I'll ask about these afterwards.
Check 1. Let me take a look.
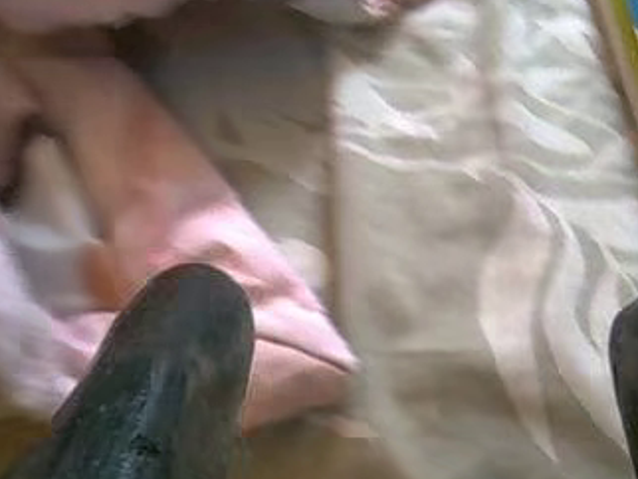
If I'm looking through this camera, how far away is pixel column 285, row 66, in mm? approximately 298 millimetres
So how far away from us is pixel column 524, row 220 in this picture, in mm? approximately 261 millimetres
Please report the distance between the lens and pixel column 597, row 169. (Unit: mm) approximately 273 millimetres
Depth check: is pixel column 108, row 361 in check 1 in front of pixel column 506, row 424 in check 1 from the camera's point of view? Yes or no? yes
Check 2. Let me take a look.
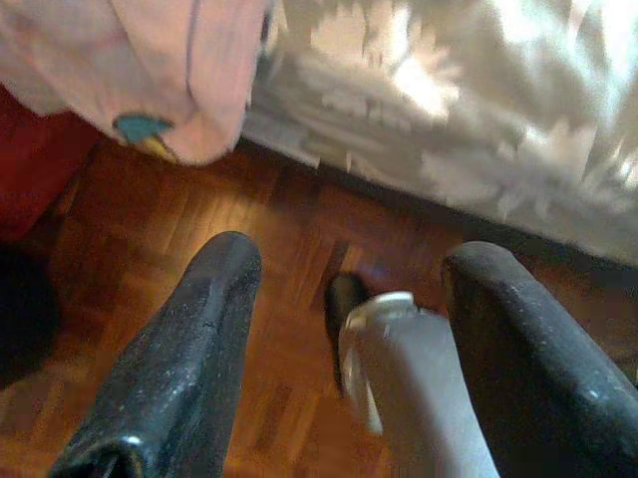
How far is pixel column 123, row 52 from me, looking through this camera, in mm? approximately 243 millimetres
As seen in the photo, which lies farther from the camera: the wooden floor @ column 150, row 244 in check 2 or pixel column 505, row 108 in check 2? the wooden floor @ column 150, row 244 in check 2
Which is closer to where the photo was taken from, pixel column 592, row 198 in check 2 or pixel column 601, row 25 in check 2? pixel column 601, row 25 in check 2
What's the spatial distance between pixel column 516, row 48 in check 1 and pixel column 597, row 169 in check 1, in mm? approximately 61 millimetres
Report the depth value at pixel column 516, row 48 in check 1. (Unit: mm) approximately 304 millimetres
